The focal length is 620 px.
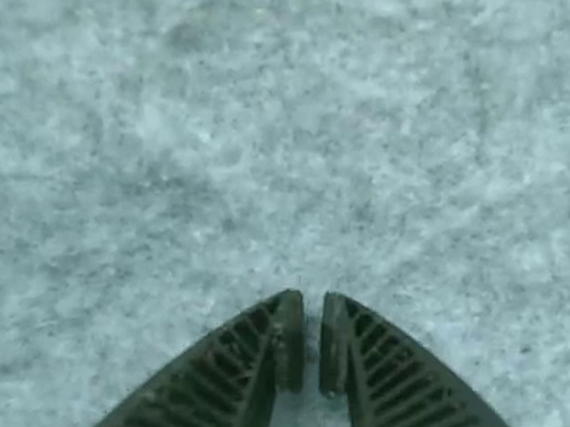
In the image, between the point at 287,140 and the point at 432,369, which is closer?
the point at 432,369

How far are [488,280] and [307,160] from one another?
4.3 centimetres

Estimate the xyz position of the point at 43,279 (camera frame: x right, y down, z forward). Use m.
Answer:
(-0.045, 0.012, 0.122)

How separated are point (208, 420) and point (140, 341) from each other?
3.5 cm

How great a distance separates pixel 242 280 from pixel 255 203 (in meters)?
0.015

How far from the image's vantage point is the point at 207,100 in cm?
11.9

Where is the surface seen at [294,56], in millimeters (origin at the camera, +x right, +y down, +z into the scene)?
(2, -30, 118)

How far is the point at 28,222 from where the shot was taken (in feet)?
0.400

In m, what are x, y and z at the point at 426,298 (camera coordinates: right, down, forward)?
(0.027, 0.017, 0.120)

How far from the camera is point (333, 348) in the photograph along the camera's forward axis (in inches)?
4.27

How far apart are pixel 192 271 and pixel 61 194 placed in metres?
0.028

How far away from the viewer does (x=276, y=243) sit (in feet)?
0.396

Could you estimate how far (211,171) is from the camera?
0.120 meters

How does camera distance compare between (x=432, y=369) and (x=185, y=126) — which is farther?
(x=185, y=126)

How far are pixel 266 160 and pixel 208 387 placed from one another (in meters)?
0.044

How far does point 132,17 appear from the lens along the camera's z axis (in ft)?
0.387

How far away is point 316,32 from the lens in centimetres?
11.7

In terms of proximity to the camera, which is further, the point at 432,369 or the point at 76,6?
the point at 76,6

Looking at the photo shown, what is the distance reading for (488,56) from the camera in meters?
0.117

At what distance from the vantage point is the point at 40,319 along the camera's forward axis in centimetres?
12.3
